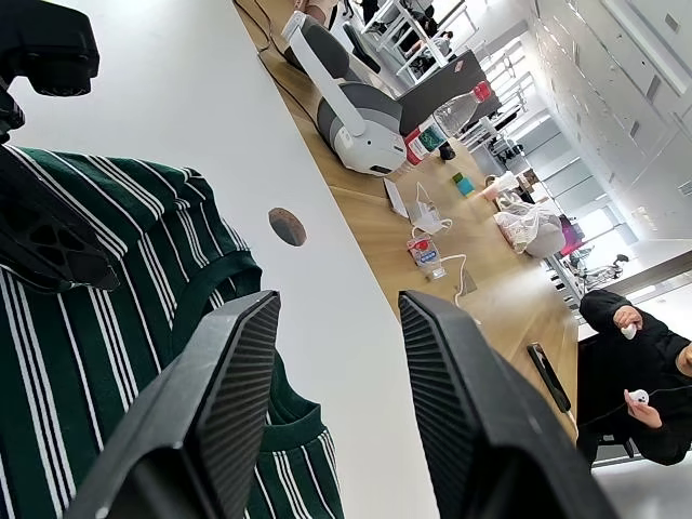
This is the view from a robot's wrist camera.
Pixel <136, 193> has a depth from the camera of 22.3 cm.
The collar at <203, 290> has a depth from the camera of 23.8 cm.
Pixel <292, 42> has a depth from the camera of 50.7 cm.
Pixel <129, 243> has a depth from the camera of 21.3 cm.
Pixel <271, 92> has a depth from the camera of 48.6 cm.
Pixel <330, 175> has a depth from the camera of 49.3 cm.
